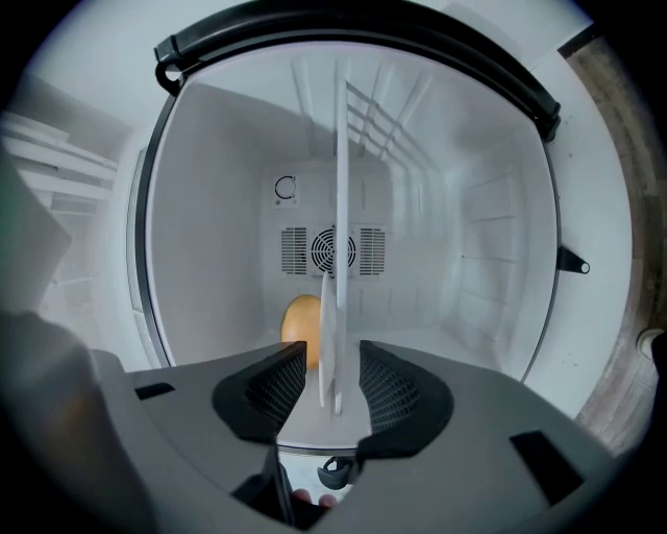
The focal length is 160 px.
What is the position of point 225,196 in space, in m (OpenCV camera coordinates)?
(-0.137, -0.087, 0.170)

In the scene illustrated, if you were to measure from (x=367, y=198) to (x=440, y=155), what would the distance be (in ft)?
0.489

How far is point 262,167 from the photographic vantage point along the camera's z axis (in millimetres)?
248

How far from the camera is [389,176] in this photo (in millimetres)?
260

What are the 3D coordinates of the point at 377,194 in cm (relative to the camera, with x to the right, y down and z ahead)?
(8.1, -12.7, 26.5)

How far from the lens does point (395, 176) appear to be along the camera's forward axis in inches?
10.23

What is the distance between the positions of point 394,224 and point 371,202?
0.058m

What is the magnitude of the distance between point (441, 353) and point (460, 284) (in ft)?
0.427

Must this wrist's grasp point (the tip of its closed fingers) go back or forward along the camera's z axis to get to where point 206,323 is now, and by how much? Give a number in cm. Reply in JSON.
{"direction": "forward", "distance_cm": 3.8}

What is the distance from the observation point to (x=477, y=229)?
205 mm

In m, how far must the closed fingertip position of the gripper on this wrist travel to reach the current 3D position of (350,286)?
0.187

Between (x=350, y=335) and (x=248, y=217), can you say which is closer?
(x=248, y=217)

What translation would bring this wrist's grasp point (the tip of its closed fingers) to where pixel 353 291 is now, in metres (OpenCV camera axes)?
(0.046, -0.003, 0.184)

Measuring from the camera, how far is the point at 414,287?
28.7cm

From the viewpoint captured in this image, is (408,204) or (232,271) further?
(408,204)

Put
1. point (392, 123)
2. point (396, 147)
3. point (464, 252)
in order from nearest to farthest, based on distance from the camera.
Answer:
point (392, 123), point (396, 147), point (464, 252)

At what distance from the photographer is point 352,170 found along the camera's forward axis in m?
0.259

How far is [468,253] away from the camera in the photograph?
229 mm

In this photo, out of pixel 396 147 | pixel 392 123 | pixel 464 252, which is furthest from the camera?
pixel 464 252

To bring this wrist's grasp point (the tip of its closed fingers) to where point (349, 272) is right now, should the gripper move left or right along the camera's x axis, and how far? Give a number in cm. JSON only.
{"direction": "right", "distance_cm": 3.8}

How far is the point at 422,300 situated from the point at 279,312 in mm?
289

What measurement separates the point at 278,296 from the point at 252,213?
0.529 feet

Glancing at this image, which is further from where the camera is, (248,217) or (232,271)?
(248,217)

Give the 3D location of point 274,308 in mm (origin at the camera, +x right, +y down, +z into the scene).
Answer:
(-116, 87, 297)

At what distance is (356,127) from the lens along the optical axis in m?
0.171

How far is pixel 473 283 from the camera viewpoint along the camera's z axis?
216 mm

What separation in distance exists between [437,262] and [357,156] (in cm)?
24.8
